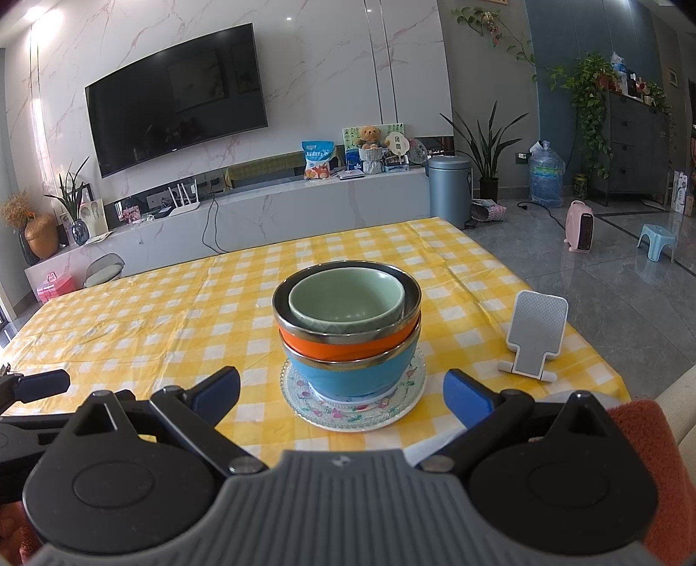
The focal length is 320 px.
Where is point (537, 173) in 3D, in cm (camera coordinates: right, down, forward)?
(139.7, -86.1, 191.2)

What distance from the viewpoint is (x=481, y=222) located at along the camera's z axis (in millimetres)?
1782

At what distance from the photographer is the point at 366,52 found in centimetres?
162.0

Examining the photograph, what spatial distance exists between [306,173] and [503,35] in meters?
1.803

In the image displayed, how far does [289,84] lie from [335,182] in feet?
2.312

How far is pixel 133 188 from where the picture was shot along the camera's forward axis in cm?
183.3

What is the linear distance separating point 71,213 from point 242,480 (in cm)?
261.8

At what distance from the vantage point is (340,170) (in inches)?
77.83

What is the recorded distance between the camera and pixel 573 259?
1277 millimetres

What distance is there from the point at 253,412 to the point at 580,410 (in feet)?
0.929

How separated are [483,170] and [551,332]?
1932mm

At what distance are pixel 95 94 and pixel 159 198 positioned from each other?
0.944 metres

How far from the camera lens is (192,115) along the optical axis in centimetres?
162.0

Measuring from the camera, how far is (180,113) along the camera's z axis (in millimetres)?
1599

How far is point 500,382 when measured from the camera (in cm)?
28.0

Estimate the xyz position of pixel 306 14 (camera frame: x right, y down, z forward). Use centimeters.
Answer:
(-22.1, -171.6, 145.2)

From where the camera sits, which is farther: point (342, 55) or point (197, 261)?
point (342, 55)

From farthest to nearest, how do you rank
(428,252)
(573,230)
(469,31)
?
(469,31)
(573,230)
(428,252)

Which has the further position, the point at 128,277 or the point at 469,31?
the point at 469,31

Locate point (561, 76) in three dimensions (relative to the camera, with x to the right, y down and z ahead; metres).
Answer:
(1.660, -1.640, 1.622)

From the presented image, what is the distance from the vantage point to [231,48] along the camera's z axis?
4.728 feet

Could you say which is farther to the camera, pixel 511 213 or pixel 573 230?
pixel 511 213

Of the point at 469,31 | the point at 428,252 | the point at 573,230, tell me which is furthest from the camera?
the point at 469,31
